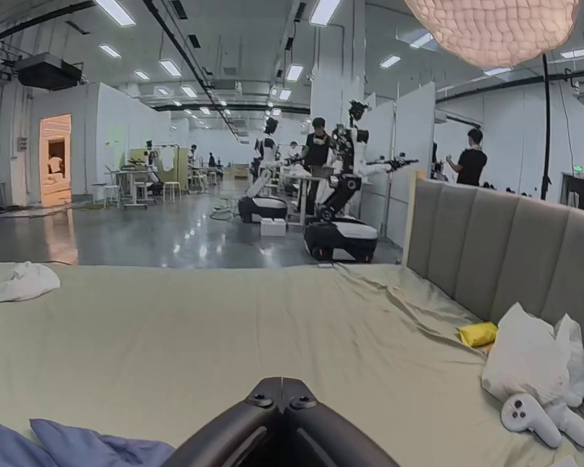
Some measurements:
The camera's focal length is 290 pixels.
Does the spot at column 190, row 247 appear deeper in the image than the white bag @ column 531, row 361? Yes.
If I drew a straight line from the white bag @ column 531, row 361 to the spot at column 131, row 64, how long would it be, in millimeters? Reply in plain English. As the crow flies, the white bag @ column 531, row 361 to the spot at column 131, row 64 is 8503 millimeters.
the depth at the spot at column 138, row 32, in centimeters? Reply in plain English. Seen from the camera, the spot at column 138, row 32 lies at a depth of 496.8 centimeters.
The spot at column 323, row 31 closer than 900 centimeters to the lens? Yes.
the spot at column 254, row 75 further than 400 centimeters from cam Yes.
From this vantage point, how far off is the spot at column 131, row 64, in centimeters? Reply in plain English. Seen from the camera, the spot at column 131, row 64 lies at a depth of 590.1 centimeters.
